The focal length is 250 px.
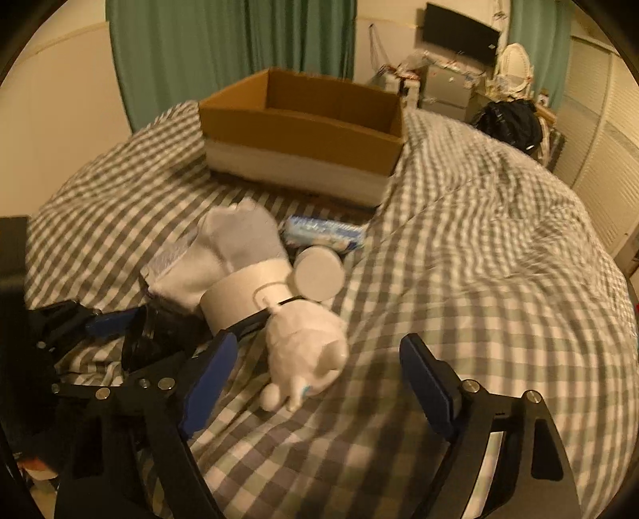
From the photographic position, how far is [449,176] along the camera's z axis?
0.333 metres

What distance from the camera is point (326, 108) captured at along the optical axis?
0.337 metres

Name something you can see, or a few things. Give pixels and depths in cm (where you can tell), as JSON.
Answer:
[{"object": "blue-and-white packet", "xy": [324, 232], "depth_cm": 22.1}, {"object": "dark bag", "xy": [511, 119]}, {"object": "sock", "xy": [236, 247], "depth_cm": 17.8}, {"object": "white round jar", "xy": [319, 271], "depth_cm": 16.5}, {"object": "open cardboard box", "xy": [303, 131], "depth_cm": 20.4}, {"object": "plush toy", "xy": [303, 351], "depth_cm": 12.2}]

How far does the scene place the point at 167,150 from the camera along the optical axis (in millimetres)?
326

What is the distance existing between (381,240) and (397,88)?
5.883ft

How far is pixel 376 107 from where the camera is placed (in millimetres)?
315

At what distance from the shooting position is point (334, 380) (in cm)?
13.4

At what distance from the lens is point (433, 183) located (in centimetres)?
31.3

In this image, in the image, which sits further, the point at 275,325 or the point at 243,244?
the point at 243,244

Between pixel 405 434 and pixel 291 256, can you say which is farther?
pixel 291 256

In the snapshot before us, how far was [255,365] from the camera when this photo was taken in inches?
6.54

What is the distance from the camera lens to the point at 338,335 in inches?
5.75

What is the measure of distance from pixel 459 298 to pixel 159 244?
256 mm

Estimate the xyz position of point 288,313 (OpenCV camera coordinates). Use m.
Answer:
(-0.019, 0.028, 0.150)

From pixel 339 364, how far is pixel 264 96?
1.325ft

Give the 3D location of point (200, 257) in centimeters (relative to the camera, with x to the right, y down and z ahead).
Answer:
(-9.2, -0.8, 17.3)

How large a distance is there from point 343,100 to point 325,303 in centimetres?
31.8

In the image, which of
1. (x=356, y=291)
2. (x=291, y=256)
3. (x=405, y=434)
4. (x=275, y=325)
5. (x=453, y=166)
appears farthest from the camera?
(x=453, y=166)
